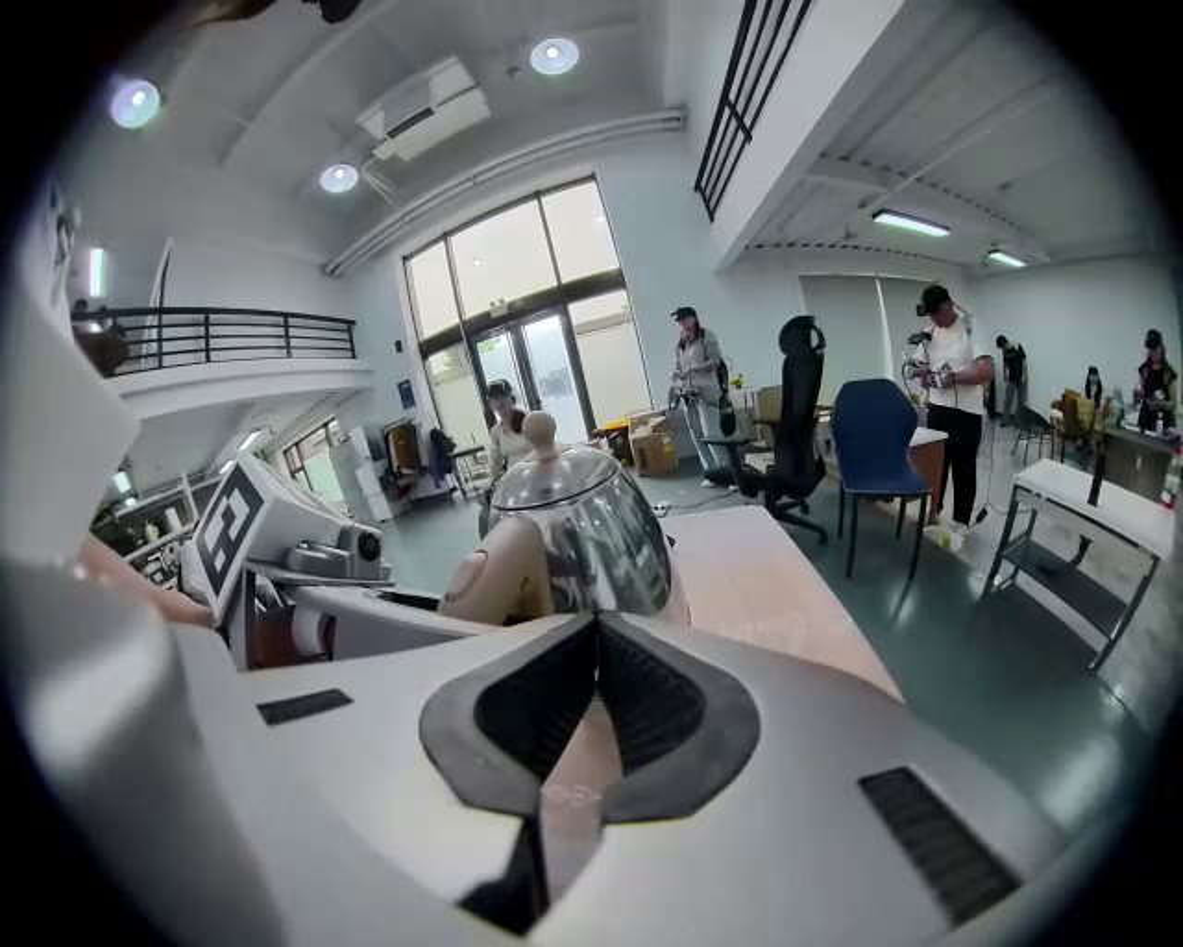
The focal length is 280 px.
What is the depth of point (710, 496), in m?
2.339
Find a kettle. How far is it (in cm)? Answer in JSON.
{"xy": [610, 561], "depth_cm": 15.3}
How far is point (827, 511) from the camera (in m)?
1.556
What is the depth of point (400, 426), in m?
3.787
